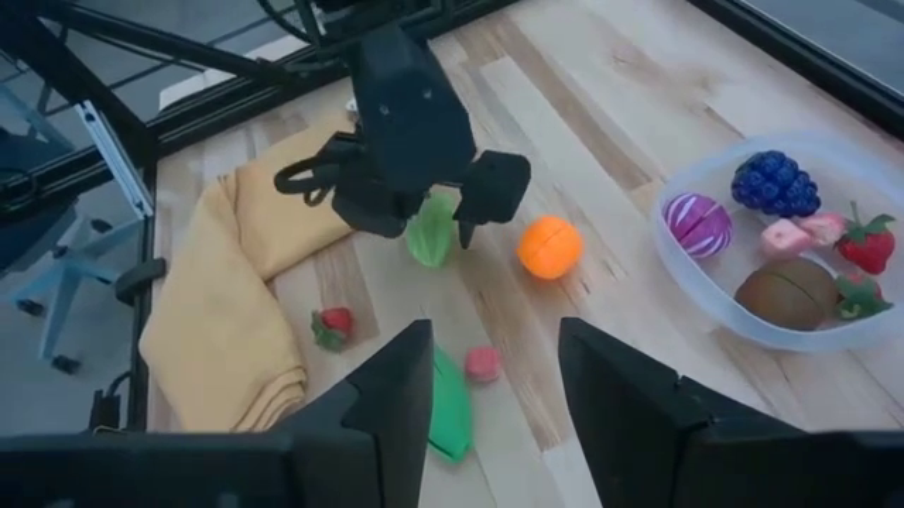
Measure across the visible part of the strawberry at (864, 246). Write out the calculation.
True span: about 3.7 cm
Edges: (857, 265), (876, 218)
Span in pixels = sqrt((876 - 857)^2 + (265 - 218)^2) = 51 px
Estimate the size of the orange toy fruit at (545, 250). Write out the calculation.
True span: about 5.1 cm
Edges: (527, 269), (571, 225)
Span in pixels = sqrt((571 - 527)^2 + (269 - 225)^2) = 62 px
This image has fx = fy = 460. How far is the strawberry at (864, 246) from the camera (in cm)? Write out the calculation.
Distance = focal length * true span / span in pixels = 460 * 3.7 / 51 = 33.4 cm
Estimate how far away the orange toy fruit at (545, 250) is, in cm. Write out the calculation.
Distance = focal length * true span / span in pixels = 460 * 5.1 / 62 = 37.8 cm
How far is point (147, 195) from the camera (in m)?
0.590
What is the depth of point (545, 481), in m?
0.322
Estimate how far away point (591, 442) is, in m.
0.087
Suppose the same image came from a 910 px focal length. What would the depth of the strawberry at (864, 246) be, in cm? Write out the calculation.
Distance = focal length * true span / span in pixels = 910 * 3.7 / 51 = 66.0 cm
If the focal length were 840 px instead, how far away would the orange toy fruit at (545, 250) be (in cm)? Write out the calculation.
Distance = focal length * true span / span in pixels = 840 * 5.1 / 62 = 69.1 cm
